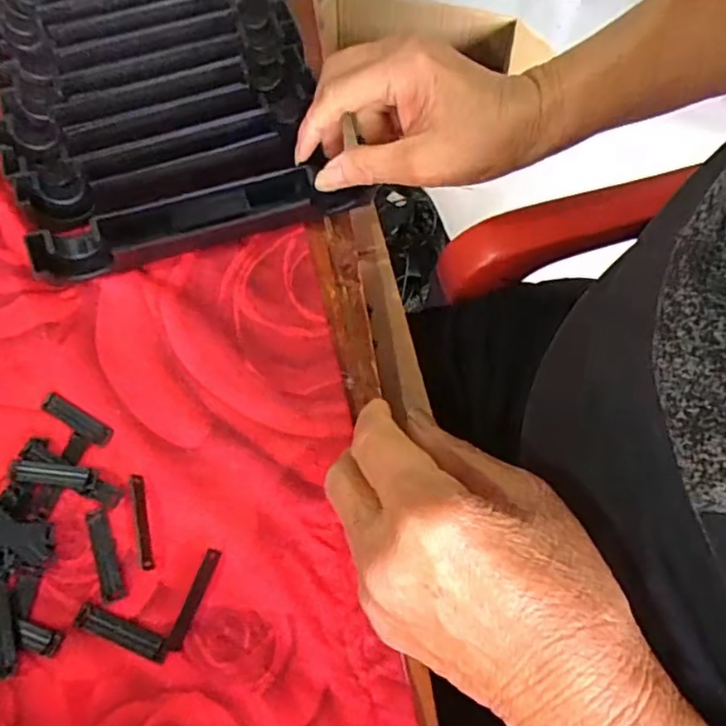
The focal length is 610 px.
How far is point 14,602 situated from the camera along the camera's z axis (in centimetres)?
28.6

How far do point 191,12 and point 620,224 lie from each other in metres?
0.324

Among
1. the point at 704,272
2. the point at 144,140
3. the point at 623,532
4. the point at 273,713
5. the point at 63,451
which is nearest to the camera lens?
the point at 704,272

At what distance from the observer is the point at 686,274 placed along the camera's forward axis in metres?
0.209

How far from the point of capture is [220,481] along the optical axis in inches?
12.25

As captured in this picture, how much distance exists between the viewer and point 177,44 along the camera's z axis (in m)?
0.411

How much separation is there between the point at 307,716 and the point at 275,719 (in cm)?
1.4

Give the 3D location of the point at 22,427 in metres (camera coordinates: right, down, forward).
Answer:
(-0.179, 0.034, 0.323)

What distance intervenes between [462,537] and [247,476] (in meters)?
0.145

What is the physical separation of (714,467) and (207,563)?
21.8cm

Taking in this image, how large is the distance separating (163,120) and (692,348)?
1.077 ft

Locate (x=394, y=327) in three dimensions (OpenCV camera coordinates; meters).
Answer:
(0.019, -0.021, 0.371)

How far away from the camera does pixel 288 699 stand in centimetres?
26.9

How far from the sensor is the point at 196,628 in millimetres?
284

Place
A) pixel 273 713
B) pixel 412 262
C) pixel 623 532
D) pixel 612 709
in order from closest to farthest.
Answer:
pixel 612 709
pixel 623 532
pixel 273 713
pixel 412 262

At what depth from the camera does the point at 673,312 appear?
209 mm

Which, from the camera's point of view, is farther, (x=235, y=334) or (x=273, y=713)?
(x=235, y=334)

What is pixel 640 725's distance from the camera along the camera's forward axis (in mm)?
183

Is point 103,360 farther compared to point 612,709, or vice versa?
point 103,360

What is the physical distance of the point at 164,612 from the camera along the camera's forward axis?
0.287 meters

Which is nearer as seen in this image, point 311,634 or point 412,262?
point 311,634

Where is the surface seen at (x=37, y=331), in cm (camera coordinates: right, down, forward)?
(-18.2, -1.7, 34.4)

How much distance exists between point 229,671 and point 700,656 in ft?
0.628
